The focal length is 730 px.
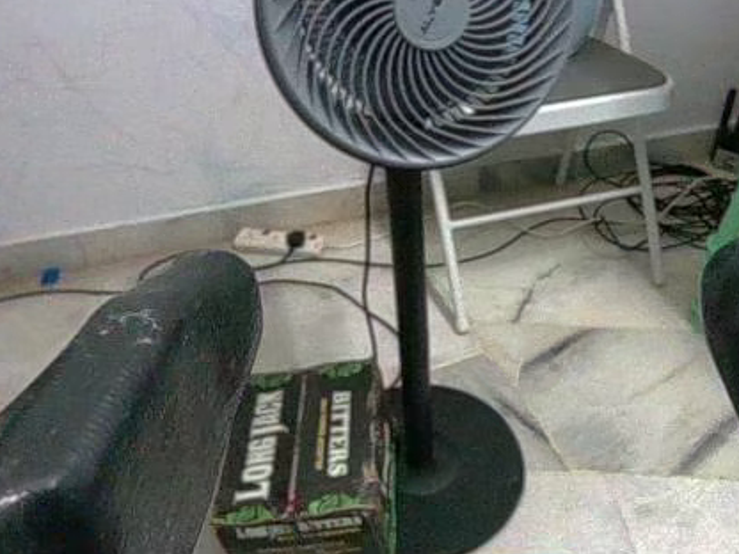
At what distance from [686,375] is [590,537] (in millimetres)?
339

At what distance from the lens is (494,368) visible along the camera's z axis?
1137 mm

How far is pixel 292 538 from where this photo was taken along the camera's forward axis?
2.717 ft

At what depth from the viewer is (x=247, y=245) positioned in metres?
1.42

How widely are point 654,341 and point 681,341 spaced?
44 millimetres

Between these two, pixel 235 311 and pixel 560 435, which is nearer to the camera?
pixel 235 311

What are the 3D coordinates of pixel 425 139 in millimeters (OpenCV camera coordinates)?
(46, -113, 588)

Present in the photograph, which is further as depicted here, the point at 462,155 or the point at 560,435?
the point at 560,435

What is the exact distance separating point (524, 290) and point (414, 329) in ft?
1.58

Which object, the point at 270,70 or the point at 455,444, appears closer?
the point at 270,70

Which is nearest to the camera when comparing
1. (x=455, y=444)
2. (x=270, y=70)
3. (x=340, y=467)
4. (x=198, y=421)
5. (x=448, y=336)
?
(x=198, y=421)

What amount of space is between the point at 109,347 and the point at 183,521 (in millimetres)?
23

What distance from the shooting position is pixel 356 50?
1.823 ft

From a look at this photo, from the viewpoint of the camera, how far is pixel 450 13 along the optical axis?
0.55 m

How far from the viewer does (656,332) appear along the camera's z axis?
1.18 metres

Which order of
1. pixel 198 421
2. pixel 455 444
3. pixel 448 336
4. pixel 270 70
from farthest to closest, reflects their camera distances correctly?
1. pixel 448 336
2. pixel 455 444
3. pixel 270 70
4. pixel 198 421

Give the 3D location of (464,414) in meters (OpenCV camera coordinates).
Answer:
(0.138, 0.200, 1.048)

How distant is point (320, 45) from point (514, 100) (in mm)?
162

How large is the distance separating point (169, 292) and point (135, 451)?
0.02m

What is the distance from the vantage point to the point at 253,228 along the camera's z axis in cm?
144.2

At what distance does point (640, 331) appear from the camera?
3.864 feet

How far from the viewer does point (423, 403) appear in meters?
0.92

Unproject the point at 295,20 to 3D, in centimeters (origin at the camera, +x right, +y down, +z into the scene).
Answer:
(-5.5, -19.0, 53.6)
